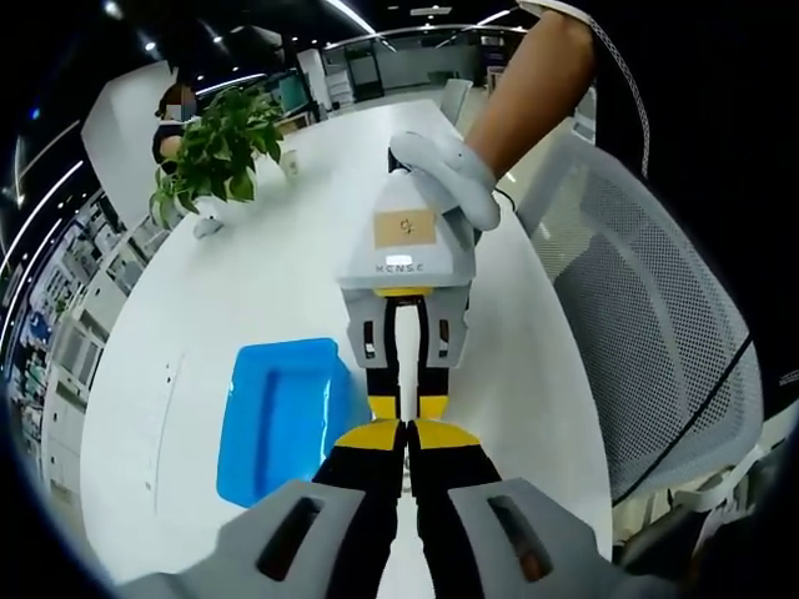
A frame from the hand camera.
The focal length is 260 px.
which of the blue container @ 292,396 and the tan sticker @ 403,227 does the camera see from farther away The blue container
